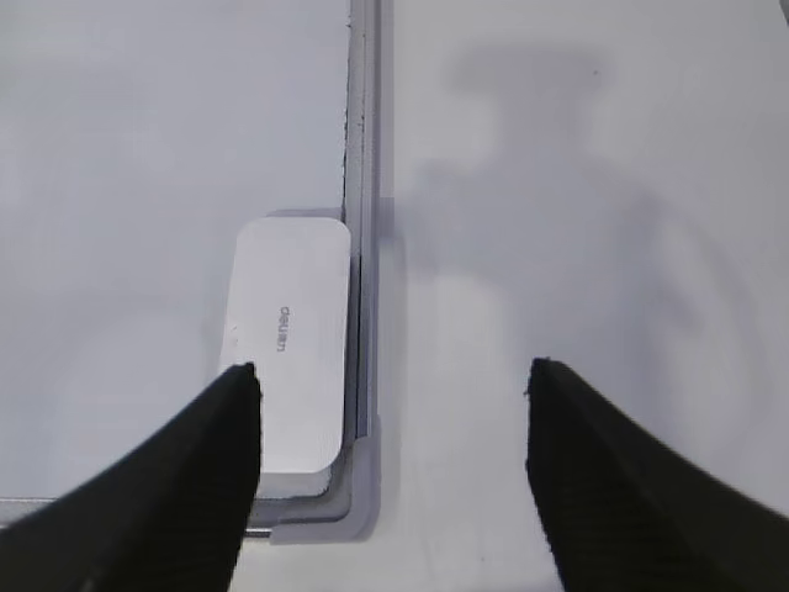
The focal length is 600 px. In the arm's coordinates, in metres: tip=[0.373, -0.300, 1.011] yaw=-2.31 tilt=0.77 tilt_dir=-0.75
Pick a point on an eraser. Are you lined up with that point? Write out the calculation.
Eraser: pixel (286, 344)
Where the gripper would land, going straight down: (383, 455)
Offset right in the image ≈ -0.047 m
Offset up in the image ≈ 0.052 m
Image right, in the arm's axes = (cos(yaw), sin(yaw)) = (cos(-2.31), sin(-2.31)) = (-0.674, -0.739)
Image up, in the arm's axes = (-sin(yaw), cos(yaw)) = (0.739, -0.674)
Move = offset right × image right + offset up × image up = -0.047 × (-0.674, -0.739) + 0.052 × (0.739, -0.674) = (0.070, 0.000) m
New position = tip + move = (0.373, -0.300) + (0.070, 0.000) = (0.443, -0.300) m
Distance to move = √(0.070² + 0.000²) = 0.070 m
Lined up (within 0.02 m)? 0.070 ≥ 0.02, so no
